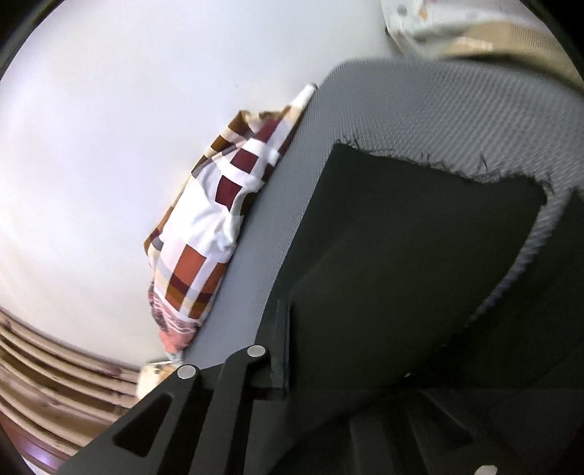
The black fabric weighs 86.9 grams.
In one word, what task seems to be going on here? Folding
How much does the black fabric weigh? 86.9 grams
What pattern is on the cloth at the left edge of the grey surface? It has a checked pattern in brown, orange and white.
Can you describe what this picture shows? A dark gripper reaches over a black piece of fabric lying on a grey surface, with a checked cloth along the surface's left edge.
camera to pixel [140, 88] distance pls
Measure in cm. 30.5
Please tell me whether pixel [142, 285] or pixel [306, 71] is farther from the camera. pixel [142, 285]
